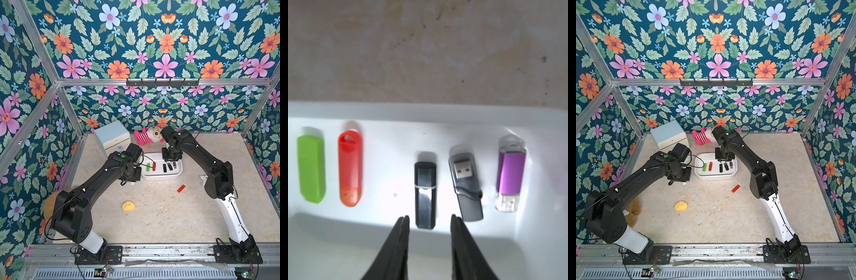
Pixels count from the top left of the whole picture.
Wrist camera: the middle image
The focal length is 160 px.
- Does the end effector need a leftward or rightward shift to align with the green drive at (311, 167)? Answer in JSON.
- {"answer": "left"}
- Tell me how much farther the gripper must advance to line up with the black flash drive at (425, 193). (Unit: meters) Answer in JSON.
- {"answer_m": 0.034}
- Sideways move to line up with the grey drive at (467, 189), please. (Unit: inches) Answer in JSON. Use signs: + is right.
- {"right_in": 1.3}
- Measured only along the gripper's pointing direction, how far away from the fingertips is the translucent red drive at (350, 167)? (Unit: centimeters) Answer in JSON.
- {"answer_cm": 4.4}
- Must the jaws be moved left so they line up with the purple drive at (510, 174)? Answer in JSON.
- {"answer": false}
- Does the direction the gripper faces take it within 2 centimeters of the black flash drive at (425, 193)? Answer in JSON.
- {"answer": true}
